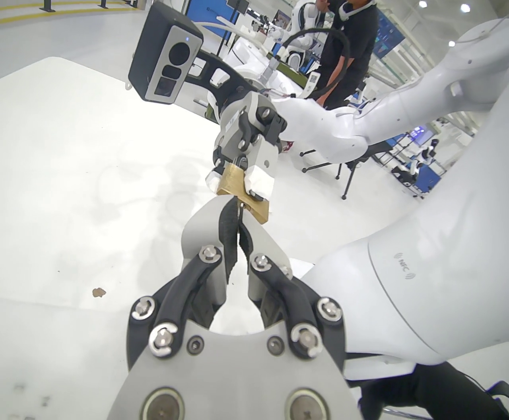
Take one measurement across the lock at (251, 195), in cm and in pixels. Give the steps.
True span: about 4.3 cm
Endpoints: (222, 176), (268, 207)
Span in the image = sqrt((268 - 222)^2 + (207 - 176)^2) = 55 px
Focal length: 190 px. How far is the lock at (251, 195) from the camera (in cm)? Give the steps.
Distance from the camera = focal length * true span / span in the image = 190 * 4.3 / 55 = 14.9 cm
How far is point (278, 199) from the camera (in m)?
1.756
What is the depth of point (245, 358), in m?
0.055
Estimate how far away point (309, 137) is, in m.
0.394
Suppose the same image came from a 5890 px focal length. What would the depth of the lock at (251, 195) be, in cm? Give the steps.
Distance from the camera = focal length * true span / span in the image = 5890 * 4.3 / 55 = 460.5 cm
